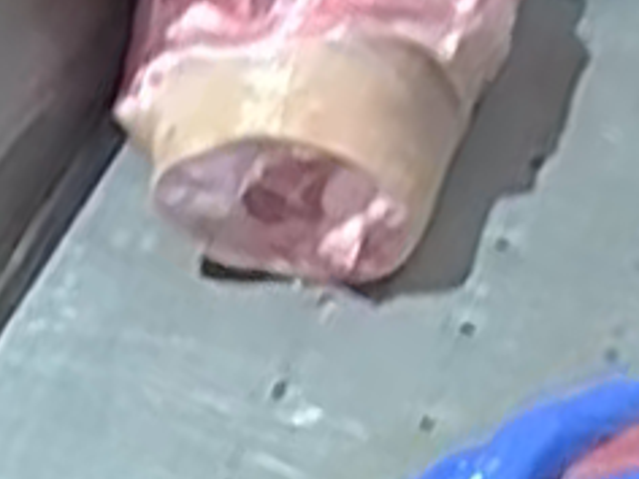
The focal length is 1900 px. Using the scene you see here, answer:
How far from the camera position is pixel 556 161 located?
848 millimetres

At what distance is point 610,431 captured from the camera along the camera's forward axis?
542mm

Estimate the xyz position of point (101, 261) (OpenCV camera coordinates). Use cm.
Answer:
(-9.5, 0.9, 82.8)

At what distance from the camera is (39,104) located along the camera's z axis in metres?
0.850

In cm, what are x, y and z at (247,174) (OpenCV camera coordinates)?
(-2.9, -2.7, 77.8)

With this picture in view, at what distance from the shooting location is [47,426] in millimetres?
766

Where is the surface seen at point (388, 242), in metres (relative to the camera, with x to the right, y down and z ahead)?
(0.029, 0.001, 0.782)

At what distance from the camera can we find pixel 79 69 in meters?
0.873

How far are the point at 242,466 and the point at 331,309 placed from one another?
91 millimetres

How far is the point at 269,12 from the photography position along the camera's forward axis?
0.785m

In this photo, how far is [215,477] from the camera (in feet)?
2.411

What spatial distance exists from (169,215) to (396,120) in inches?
4.05

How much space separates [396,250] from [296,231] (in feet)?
0.144

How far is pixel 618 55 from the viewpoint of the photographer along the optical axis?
88.8cm

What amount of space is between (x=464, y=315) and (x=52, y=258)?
184 mm

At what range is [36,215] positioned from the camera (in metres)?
0.840

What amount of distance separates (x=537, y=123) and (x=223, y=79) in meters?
0.156

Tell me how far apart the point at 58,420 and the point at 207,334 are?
72 mm
